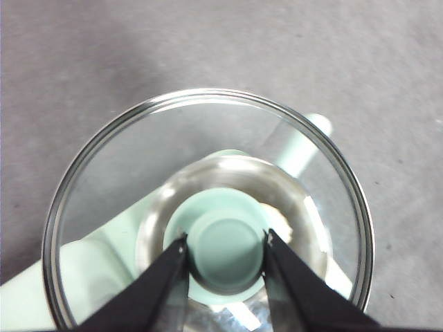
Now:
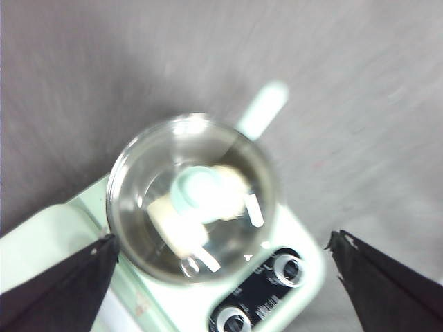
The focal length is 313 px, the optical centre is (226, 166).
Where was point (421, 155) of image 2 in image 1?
out of view
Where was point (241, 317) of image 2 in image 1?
out of view
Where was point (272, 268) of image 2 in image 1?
hidden
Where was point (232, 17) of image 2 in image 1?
[269, 31]
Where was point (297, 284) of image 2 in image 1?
out of view
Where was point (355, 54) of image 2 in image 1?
[399, 76]
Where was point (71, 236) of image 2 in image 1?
[94, 278]
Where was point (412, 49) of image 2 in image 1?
out of view
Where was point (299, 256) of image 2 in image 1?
hidden
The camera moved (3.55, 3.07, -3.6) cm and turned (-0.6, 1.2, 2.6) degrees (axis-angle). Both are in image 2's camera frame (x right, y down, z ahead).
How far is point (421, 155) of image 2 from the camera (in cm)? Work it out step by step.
Same point in image 1: out of view, so can't triangulate
Depth by eye ~ 50.2 cm
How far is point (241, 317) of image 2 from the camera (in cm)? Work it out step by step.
Same point in image 1: out of view, so can't triangulate
Depth by eye ~ 32.9 cm
